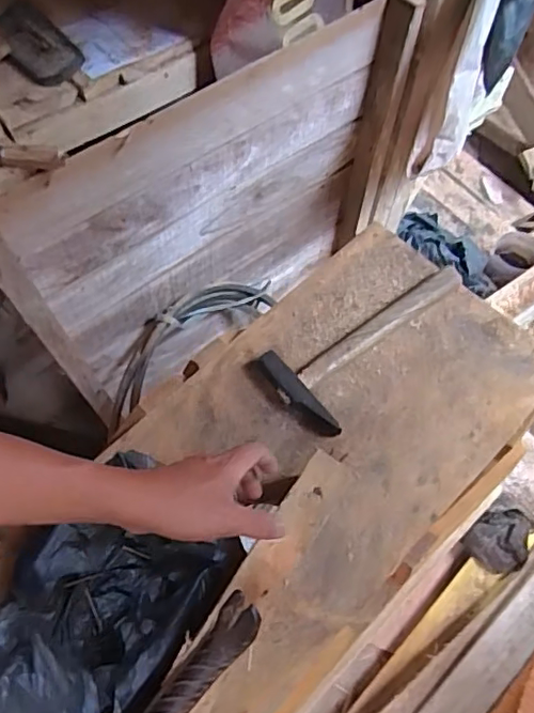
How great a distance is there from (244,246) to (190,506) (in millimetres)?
679

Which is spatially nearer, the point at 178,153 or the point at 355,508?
the point at 355,508

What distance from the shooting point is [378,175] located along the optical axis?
103.9 centimetres

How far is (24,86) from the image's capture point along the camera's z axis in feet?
2.259

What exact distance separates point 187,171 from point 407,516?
508 millimetres

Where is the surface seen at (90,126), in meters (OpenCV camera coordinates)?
(-0.210, -0.268, 0.722)

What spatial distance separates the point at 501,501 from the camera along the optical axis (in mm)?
1143

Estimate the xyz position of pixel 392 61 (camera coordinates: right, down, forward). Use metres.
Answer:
(0.162, -0.387, 0.847)

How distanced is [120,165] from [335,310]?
1.000 feet

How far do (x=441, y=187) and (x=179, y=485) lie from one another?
5.944ft

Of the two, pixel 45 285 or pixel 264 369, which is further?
pixel 45 285

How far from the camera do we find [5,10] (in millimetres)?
752

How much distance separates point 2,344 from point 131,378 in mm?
578

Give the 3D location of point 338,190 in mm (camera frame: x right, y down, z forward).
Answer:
(120, -287, 1098)

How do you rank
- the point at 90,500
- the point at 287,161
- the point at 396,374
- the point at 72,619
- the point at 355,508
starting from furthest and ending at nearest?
the point at 287,161
the point at 396,374
the point at 355,508
the point at 72,619
the point at 90,500

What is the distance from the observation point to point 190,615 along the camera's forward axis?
50.2 cm

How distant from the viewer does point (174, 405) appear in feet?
2.190

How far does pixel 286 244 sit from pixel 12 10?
553mm

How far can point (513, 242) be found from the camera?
71.35 inches

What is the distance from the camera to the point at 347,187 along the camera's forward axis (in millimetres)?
1101

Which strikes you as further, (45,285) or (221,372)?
(45,285)

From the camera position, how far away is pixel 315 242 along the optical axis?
118.2 cm

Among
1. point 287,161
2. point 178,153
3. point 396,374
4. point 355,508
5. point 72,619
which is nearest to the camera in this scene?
point 72,619
